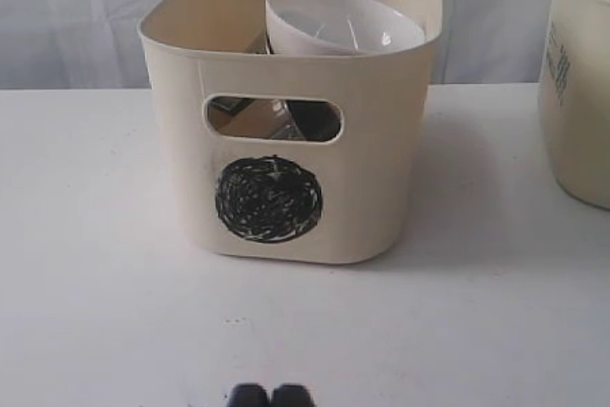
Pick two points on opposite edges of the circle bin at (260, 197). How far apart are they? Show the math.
Physical size ≈ 15.5 cm
Opposite edges: (156, 111), (422, 111)
Size in the image = 422 − 156 = 266 px
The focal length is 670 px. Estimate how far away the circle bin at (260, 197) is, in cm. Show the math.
Distance from the camera = focal length × physical size ÷ size in the image = 670 × 15.5 ÷ 266 = 39.0 cm
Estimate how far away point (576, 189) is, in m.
0.49
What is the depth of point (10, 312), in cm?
40.7
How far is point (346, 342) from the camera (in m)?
0.38
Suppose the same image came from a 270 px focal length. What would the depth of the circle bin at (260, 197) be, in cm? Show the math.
Distance from the camera = focal length × physical size ÷ size in the image = 270 × 15.5 ÷ 266 = 15.7 cm
